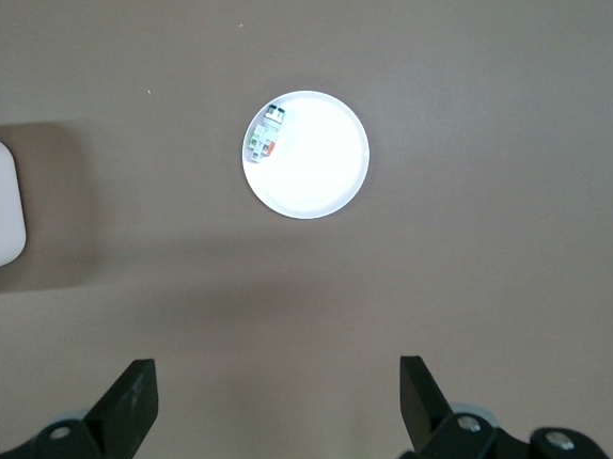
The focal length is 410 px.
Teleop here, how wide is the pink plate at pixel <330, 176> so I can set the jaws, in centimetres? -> I'd say 18.6 centimetres.
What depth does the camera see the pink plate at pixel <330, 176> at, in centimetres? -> Roughly 61.6 centimetres from the viewpoint.
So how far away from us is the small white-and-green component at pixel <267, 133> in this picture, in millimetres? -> It's 580 millimetres away.
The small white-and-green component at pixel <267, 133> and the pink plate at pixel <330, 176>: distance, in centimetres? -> That's roughly 11.2 centimetres.
